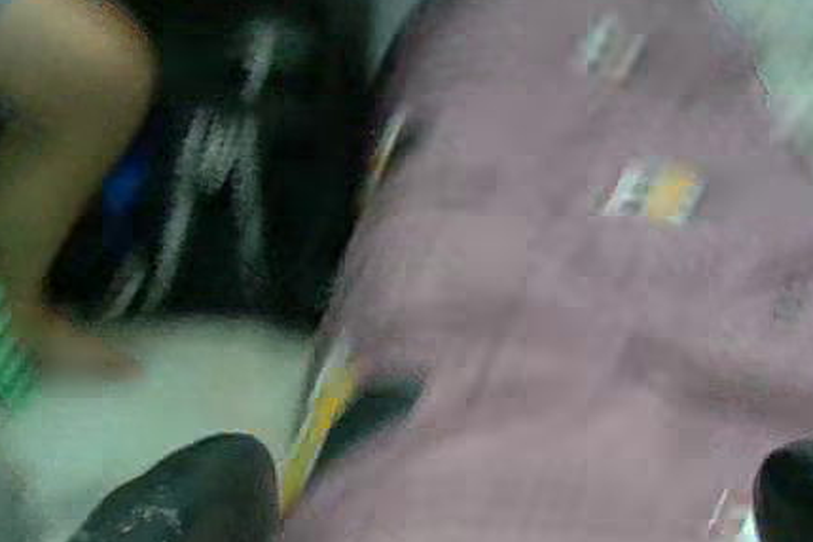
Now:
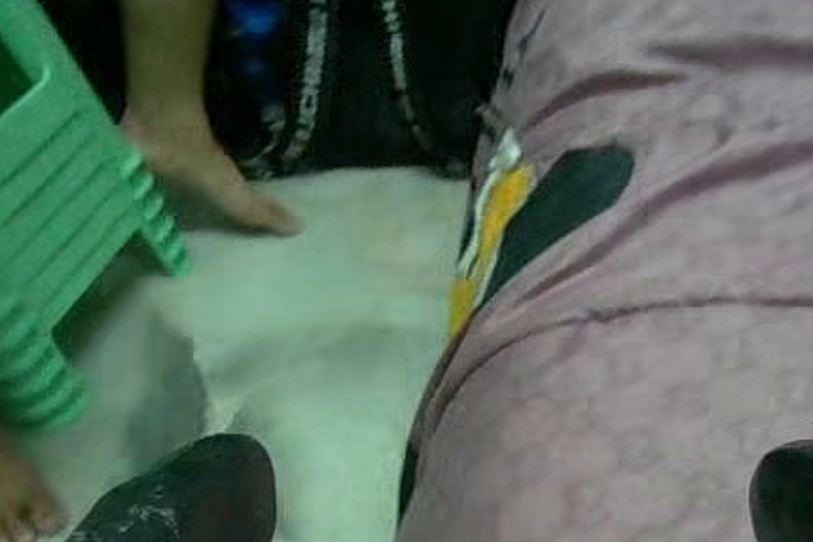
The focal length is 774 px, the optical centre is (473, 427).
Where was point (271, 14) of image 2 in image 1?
[138, 186]
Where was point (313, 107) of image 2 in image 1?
[170, 268]
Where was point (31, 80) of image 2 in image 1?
out of view
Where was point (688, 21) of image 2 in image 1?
[473, 280]
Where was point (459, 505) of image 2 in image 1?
out of view
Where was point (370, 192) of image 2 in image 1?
[217, 346]
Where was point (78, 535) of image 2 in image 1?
on the gripper
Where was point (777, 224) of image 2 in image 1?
[513, 443]
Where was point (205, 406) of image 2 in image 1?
[38, 540]
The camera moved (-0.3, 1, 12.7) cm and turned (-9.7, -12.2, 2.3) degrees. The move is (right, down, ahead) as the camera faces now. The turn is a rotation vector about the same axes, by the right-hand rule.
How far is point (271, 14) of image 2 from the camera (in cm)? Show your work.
In image 1: (138, 186)
Lens distortion: small
With the camera's turn undone = (138, 186) rotated by (9.7, 12.2, -2.3) degrees = (293, 66)
Disparity in y = 66 - 14 = 52 px
Pixels from centre = 66 - 427 = -361 px
Depth = (focal length * move down - pixels from centre * move ahead) / disparity = (774 * 1 - (-361) * 12.7) / 52 = (774 - (-4584.7)) / 52 = 5358.7 / 52 = 103.1 cm
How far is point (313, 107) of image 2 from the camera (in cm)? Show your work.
In image 1: (170, 268)
Lens distortion: small
With the camera's turn undone = (170, 268) rotated by (9.7, 12.2, -2.3) degrees = (330, 148)
Disparity in y = 148 - 107 = 41 px
Pixels from centre = 148 - 427 = -279 px
Depth = (focal length * move down - pixels from centre * move ahead) / disparity = (774 * 1 - (-279) * 12.7) / 41 = (774 - (-3543.3)) / 41 = 4317.3 / 41 = 105.3 cm
